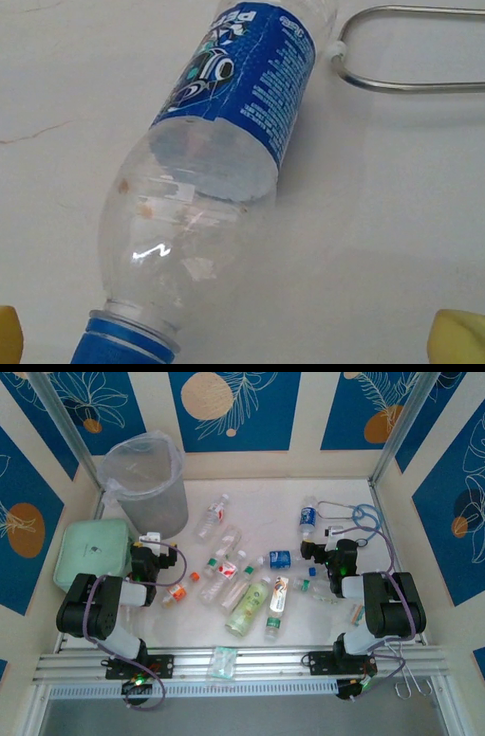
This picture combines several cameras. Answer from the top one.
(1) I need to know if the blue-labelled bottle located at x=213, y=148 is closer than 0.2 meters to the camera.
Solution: yes
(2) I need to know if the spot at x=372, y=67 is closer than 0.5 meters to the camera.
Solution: yes
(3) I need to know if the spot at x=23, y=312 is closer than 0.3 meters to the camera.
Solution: yes
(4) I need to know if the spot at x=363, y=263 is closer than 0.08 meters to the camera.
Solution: no
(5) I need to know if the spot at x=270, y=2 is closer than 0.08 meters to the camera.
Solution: no
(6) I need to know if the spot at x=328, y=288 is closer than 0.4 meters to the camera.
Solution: yes
